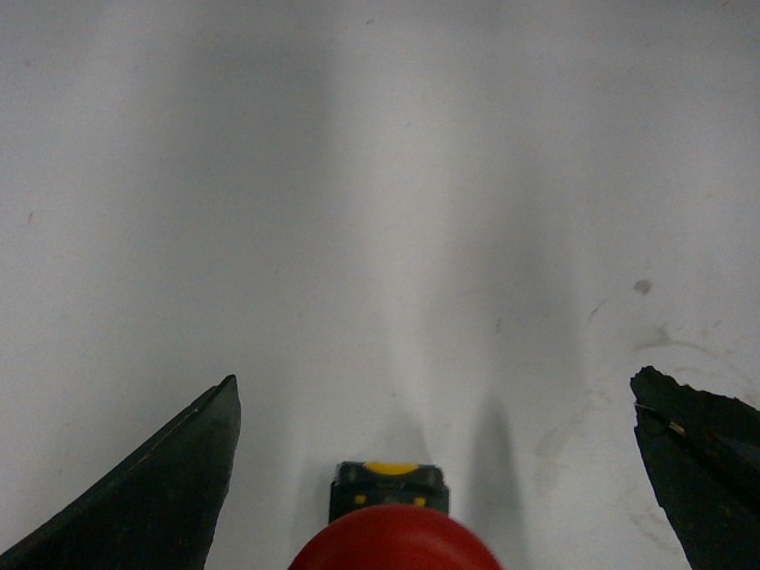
**The red button near x=392, y=539, left or right of the fingertips, and how much?**
Left: 0.3 in

